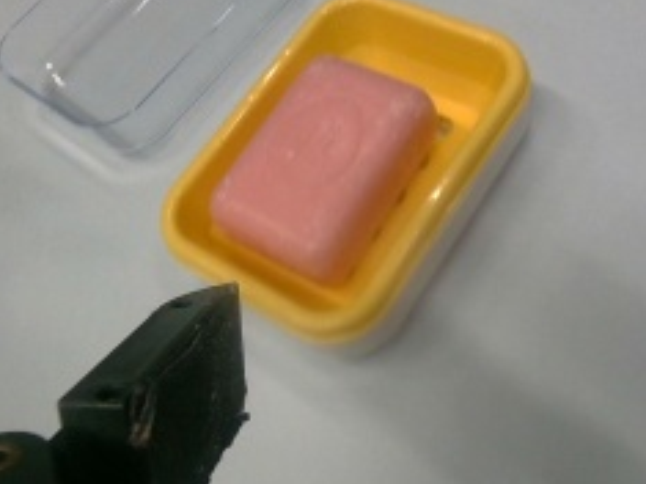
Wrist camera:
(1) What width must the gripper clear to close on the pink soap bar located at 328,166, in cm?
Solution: 5.5 centimetres
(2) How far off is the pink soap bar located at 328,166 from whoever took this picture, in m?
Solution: 0.201 metres
